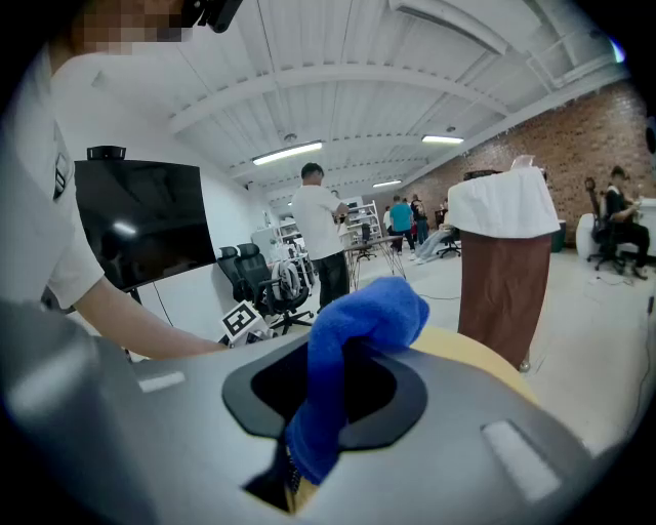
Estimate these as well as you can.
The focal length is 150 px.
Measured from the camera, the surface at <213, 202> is 2.11m away.
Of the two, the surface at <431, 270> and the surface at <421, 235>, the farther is the surface at <421, 235>.
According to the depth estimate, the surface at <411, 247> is 3.97m from the camera.
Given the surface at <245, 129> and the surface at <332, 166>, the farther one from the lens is the surface at <332, 166>.
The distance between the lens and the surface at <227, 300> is 1.93m.
